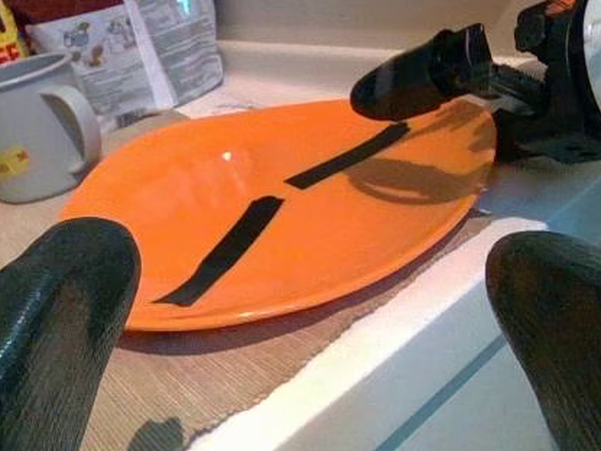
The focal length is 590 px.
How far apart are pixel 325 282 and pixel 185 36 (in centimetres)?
35.1

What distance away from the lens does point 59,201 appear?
36.3 cm

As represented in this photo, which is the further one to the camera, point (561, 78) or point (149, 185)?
point (149, 185)

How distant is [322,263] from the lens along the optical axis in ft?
0.760

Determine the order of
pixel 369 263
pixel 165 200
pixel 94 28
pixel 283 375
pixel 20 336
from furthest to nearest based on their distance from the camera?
1. pixel 94 28
2. pixel 165 200
3. pixel 369 263
4. pixel 283 375
5. pixel 20 336

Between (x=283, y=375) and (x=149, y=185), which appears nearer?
(x=283, y=375)

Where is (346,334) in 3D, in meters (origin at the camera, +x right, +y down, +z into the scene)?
(0.016, 0.038, 0.207)

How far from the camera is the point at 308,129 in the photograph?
1.186 feet

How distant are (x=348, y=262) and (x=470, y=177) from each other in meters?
0.074

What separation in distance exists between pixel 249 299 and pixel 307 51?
29.0cm

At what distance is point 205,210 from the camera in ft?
0.986

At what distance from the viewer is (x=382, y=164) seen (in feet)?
0.998

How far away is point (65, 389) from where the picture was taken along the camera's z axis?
0.074 m

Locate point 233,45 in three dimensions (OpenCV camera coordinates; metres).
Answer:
(-0.061, -0.163, 0.523)

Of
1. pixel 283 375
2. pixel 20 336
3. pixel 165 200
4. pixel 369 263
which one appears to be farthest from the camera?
pixel 165 200

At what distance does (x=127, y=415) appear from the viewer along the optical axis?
0.623 feet

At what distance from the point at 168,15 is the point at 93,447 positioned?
0.387m

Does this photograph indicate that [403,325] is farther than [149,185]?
No

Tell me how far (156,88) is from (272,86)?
0.319 ft

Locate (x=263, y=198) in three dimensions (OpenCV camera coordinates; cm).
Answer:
(-1.9, -1.4, 30.0)

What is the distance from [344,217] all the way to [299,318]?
65 mm

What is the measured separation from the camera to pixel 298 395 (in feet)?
0.613

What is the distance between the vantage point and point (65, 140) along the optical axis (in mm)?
360
